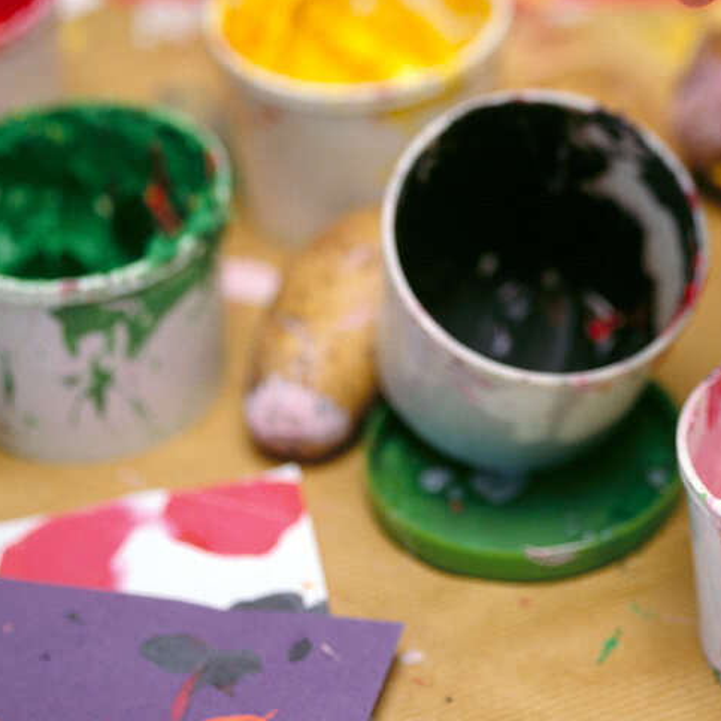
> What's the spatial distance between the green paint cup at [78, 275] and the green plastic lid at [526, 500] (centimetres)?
about 12.3 centimetres
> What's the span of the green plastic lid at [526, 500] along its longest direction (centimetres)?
about 6.7 centimetres
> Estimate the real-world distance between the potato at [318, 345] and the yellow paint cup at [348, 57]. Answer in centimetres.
about 9.1 centimetres
